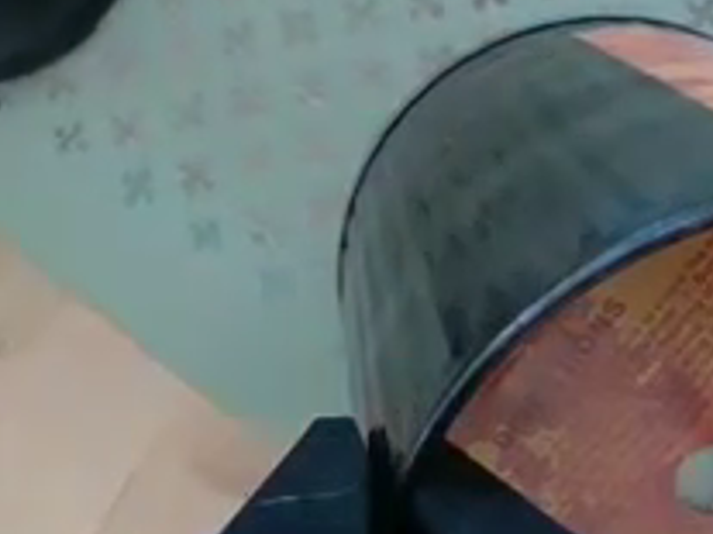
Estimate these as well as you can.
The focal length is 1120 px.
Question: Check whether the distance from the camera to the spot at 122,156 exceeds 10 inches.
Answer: No.

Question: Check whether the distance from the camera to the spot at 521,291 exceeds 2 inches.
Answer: Yes.

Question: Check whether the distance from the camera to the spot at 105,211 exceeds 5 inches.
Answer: Yes.

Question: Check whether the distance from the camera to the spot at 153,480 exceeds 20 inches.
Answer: No.

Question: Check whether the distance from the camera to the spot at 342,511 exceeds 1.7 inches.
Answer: Yes.

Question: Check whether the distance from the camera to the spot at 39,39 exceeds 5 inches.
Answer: Yes.

